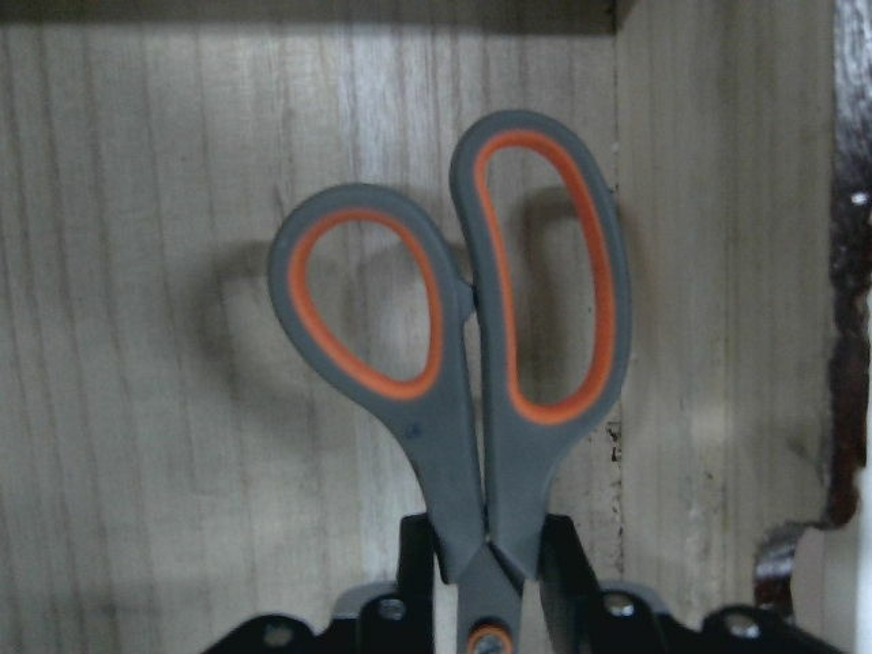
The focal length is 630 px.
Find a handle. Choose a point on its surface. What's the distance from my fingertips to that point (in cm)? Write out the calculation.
Where the fingertips would meet: pixel (486, 559), depth ~ 16.0 cm
Handle: pixel (527, 435), depth ~ 14.1 cm
Ahead = object depth - fingertip depth = 14.1 - 16.0 = -1.9 cm
Right of the fingertips ~ 0.8 cm
Down from the fingertips ~ -3.5 cm
Distance = sqrt(ahead**2 + right**2 + down**2) = sqrt((-1.9)**2 + 0.8**2 + (-3.5)**2) = 4.1 cm
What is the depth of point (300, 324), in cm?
13.8
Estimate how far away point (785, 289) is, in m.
0.123
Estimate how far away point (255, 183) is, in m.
0.161
